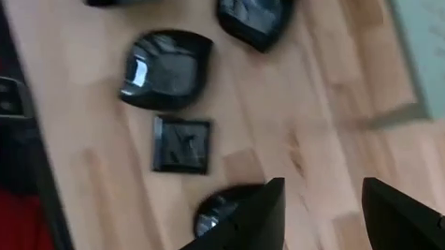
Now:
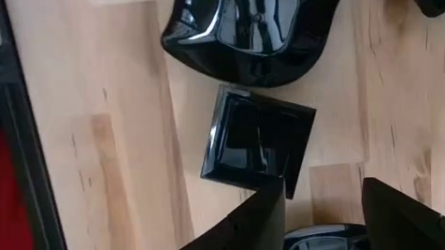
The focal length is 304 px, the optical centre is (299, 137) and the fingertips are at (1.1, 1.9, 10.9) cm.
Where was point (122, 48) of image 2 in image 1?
[98, 106]
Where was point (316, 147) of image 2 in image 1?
[221, 143]
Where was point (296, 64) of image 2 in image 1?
[197, 94]
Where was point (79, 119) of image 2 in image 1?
[77, 153]
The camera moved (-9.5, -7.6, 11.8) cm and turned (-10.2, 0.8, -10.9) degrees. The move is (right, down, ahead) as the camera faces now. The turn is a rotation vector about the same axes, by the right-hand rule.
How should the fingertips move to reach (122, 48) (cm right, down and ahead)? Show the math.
In image 1: (98, 106)
Lens distortion: small
Without the rotation = (98, 106) rotated by (10.2, -0.8, 10.9) degrees = (98, 9)
Parallax in y = 9 - 48 = -39 px
Pixels from centre = 9 - 137 = -128 px
Depth = (focal length · move down - pixels from centre · move ahead) / parallax = (304 · (-7.6) - (-128) · 11.8) / (-39) = (-2310.4 - (-1510.4)) / (-39) = -800 / (-39) = 20.5 cm
Right of the camera = (x - centre x) · depth / focal length = (122 - 299) · 20.5 / 304 = -11.9 cm
Down from the camera = (y - centre y) · depth / focal length = (48 - 137) · 20.5 / 304 = -6.0 cm
From the fingertips = (right, down, depth) - fingertips = (-11.9, -6.0, 20.5) - (1.1, 1.9, 10.9) = (-13.0, -7.9, 9.6) cm
Between the fingers? no
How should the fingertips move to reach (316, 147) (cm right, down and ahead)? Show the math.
In image 1: (221, 143)
Lens distortion: small
Without the rotation = (221, 143) rotated by (10.2, -0.8, 10.9) degrees = (221, 73)
Parallax in x = 221 - 316 = -95 px
Pixels from centre = 221 - 299 = -78 px
Depth = (focal length · move right - pixels from centre · move ahead) / parallax = (304 · (-9.5) - (-78) · 11.8) / (-95) = (-2888 - (-920.4)) / (-95) = -1967.6 / (-95) = 20.7 cm
Right of the camera = (x - centre x) · depth / focal length = (316 - 299) · 20.7 / 304 = 1.2 cm
Down from the camera = (y - centre y) · depth / focal length = (147 - 137) · 20.7 / 304 = 0.7 cm
From the fingertips = (right, down, depth) - fingertips = (1.2, 0.7, 20.7) - (1.1, 1.9, 10.9) = (0.1, -1.2, 9.8) cm
Between the fingers? no
